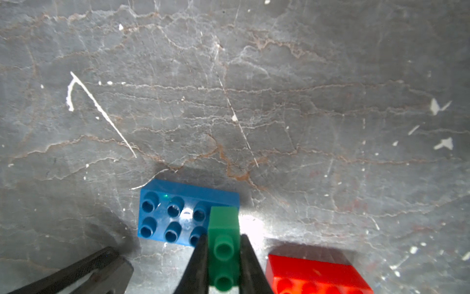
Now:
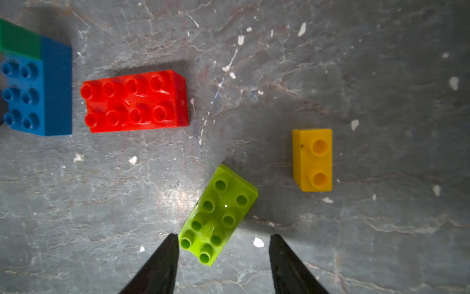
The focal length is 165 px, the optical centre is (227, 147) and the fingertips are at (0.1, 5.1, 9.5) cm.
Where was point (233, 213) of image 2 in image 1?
out of view
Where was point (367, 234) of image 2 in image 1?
out of view
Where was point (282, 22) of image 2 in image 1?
[452, 246]
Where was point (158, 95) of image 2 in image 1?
out of view
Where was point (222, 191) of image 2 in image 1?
out of view
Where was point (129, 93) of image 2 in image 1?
out of view
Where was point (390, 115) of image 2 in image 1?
out of view
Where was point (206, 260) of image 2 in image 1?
out of view
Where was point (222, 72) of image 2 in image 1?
[389, 269]
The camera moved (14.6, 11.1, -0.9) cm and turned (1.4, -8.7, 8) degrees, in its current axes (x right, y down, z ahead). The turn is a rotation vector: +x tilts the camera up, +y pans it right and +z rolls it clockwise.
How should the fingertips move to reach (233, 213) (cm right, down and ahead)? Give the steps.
Match in image 1: out of view, so can't triangulate
Depth ≈ 10.6 cm
Right of the camera ≈ 0.4 cm
Down from the camera ≈ 4.0 cm
From the fingertips = (right, down, depth) - fingertips = (0.4, 4.0, 10.6) - (0.1, 5.1, 9.5) = (0.3, -1.1, 1.1) cm
Is that point where the fingertips would close? maybe
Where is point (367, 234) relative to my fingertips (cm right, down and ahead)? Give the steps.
Match in image 1: out of view, so can't triangulate
Depth ≈ 10.3 cm
Right of the camera ≈ 8.8 cm
Down from the camera ≈ 5.1 cm
From the fingertips = (right, down, depth) - fingertips = (8.8, 5.1, 10.3) - (0.1, 5.1, 9.5) = (8.7, 0.0, 0.8) cm
Is that point where the fingertips would close? no
